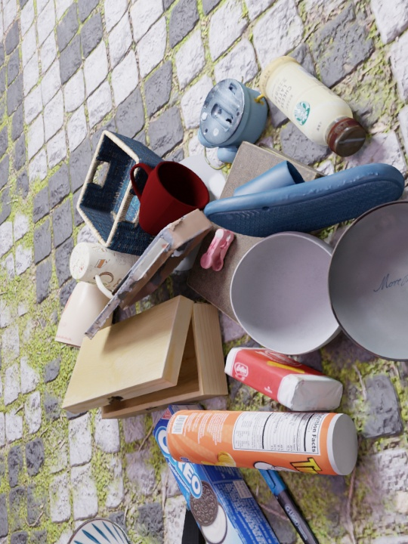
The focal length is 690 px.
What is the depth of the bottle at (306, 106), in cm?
80.9
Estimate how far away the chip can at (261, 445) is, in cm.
77.5
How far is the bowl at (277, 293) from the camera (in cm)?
77.3
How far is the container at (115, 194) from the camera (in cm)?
108.1
